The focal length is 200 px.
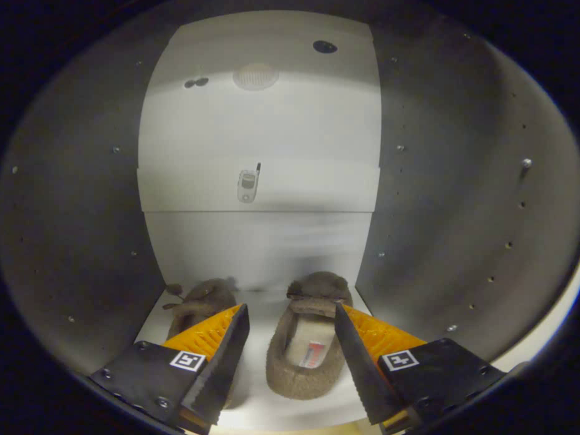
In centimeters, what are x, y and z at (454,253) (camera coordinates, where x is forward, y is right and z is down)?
(12.6, 13.5, 3.2)

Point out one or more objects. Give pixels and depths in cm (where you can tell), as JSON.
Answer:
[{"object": "cabinet", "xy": [81, 245]}, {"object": "back panel", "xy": [259, 245], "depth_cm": 28.9}]

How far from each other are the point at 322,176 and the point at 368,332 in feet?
0.72

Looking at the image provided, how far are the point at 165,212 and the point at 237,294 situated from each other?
0.604 feet

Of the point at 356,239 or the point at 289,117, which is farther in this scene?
the point at 356,239

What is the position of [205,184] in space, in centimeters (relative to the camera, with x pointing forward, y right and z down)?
(25.3, -11.2, -5.0)

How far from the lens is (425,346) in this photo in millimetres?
62

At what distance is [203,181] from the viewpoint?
251 mm

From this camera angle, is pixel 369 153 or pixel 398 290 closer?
pixel 398 290

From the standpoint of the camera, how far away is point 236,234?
28.0cm

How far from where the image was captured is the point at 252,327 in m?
0.23

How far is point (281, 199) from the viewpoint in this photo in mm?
270

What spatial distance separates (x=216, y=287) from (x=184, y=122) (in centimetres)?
25.0

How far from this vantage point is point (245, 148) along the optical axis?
24.5cm

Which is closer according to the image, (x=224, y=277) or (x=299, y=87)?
(x=299, y=87)

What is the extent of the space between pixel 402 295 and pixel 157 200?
0.35 metres

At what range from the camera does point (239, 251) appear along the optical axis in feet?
0.95

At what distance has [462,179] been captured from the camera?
11.8cm
